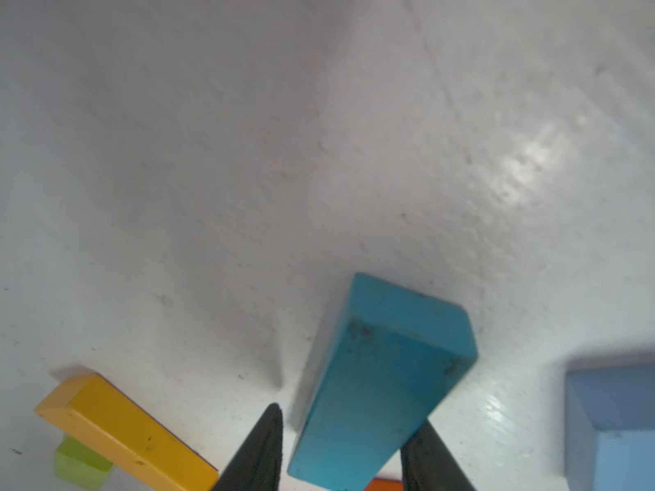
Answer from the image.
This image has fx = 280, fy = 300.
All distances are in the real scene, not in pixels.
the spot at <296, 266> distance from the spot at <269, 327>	2.6 cm
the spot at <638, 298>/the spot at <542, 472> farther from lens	the spot at <542, 472>
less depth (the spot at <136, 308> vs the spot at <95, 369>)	the spot at <136, 308>
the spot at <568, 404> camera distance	7.9 cm
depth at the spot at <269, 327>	8.5 cm
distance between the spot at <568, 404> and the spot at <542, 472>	4.7 cm
